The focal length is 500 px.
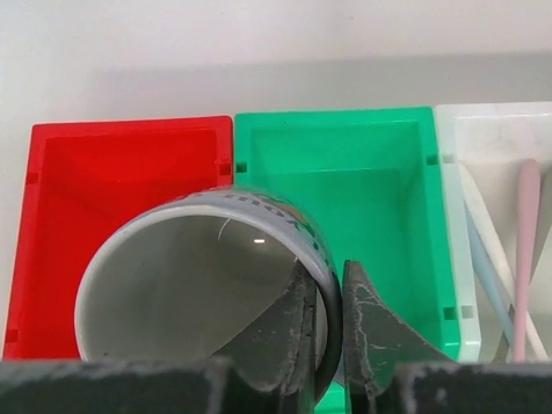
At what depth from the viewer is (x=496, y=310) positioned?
0.940 feet

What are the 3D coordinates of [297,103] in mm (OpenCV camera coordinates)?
(18, -80, 389)

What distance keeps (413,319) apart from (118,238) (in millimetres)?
244

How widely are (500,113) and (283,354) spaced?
259 mm

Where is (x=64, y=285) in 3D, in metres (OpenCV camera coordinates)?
(-0.129, 0.049, 0.324)

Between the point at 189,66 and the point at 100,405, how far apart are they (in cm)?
39.8

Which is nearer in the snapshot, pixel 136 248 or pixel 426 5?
pixel 136 248

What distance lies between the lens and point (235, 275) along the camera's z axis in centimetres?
17.5

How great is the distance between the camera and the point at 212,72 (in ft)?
1.326

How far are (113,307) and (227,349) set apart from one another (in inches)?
2.56

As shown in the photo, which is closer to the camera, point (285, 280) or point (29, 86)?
point (285, 280)

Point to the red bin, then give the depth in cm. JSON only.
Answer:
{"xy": [121, 165], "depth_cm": 35.2}

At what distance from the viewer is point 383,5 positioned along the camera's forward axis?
40.6cm

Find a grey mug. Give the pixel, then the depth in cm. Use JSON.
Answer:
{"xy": [190, 269], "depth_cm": 16.5}

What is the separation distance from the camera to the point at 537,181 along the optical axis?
1.105 feet

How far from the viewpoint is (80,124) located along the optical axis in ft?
1.023

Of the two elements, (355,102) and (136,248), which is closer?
(136,248)

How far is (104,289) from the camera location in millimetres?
135

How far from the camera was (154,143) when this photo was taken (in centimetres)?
31.9
